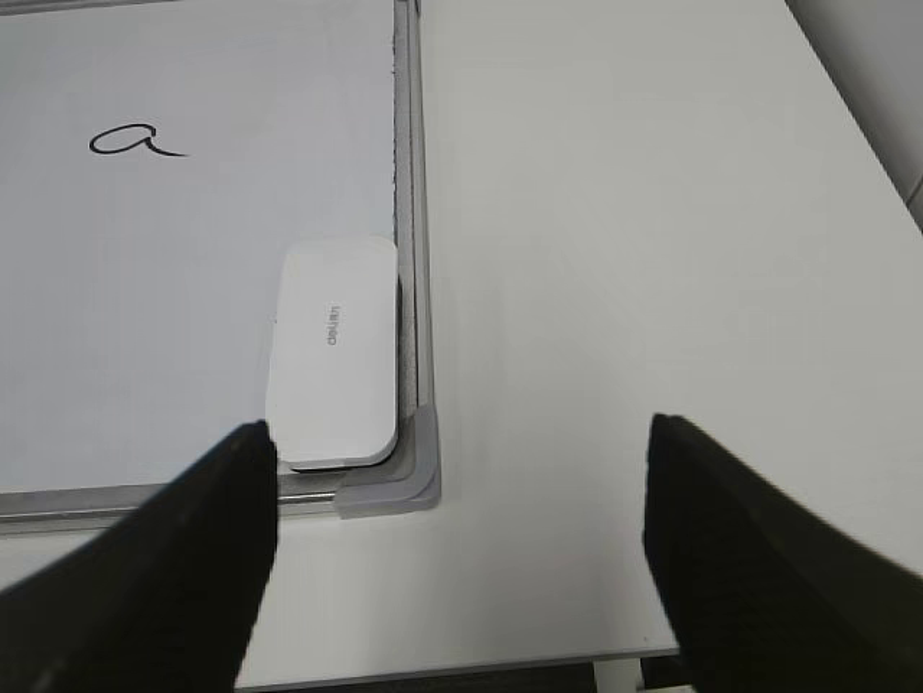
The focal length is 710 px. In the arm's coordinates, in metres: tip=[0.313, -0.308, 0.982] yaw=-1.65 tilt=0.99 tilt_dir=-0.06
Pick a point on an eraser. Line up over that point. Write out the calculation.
Eraser: at (336, 351)
Spot straight below the gripper: (464, 647)
Gap right in the picture ≈ -0.059 m
Gap up in the picture ≈ 0.125 m
Picture right, in the arm's axes = (cos(yaw), sin(yaw)) = (cos(-1.65), sin(-1.65)) = (-0.079, -0.997)
Picture up, in the arm's axes = (-sin(yaw), cos(yaw)) = (0.997, -0.079)
Move = gap right × picture right + gap up × picture up = -0.059 × (-0.079, -0.997) + 0.125 × (0.997, -0.079) = (0.129, 0.049) m
New position = tip + move = (0.313, -0.308) + (0.129, 0.049) = (0.442, -0.259) m
Distance to move = √(0.129² + 0.049²) = 0.138 m
Lined up before moving (within 0.02 m)? 0.138 ≥ 0.02, so no
